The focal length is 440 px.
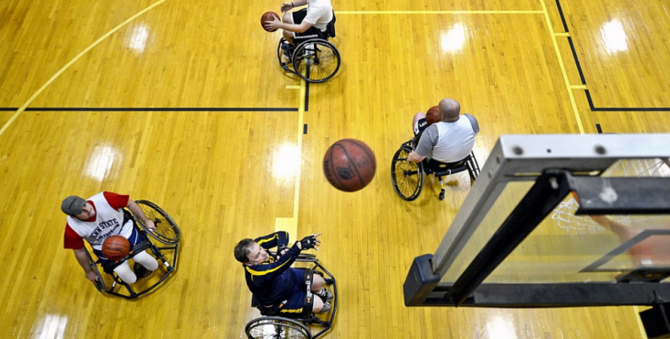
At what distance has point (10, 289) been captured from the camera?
14.8ft

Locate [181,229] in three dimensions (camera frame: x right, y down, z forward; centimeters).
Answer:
(-166, 65, 480)

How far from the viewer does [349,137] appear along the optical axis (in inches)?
212

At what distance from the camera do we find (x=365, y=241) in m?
4.68

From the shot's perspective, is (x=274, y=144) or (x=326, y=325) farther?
(x=274, y=144)

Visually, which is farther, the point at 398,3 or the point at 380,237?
the point at 398,3

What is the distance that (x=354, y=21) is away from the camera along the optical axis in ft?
21.0

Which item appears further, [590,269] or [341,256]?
[341,256]

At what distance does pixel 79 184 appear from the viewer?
5137 mm

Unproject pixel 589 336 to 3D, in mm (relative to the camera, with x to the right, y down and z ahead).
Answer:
(2374, 1564, 4152)

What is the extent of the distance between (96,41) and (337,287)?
4944 mm

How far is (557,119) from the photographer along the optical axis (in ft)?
17.8

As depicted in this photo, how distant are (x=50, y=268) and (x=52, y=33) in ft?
12.2

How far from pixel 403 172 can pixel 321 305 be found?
1.73 m

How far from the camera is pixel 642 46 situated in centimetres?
602

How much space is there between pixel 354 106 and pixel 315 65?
2.75 ft

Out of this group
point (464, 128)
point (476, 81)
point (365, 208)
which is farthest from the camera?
point (476, 81)

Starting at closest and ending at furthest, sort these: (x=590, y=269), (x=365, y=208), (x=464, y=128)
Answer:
(x=590, y=269)
(x=464, y=128)
(x=365, y=208)

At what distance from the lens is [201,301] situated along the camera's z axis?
4.43 m

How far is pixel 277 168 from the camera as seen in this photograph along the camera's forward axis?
518cm

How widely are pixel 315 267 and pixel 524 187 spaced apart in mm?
3223

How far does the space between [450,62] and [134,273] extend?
460 centimetres

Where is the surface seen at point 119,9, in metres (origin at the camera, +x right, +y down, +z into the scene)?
(-3.24, -2.41, 6.69)
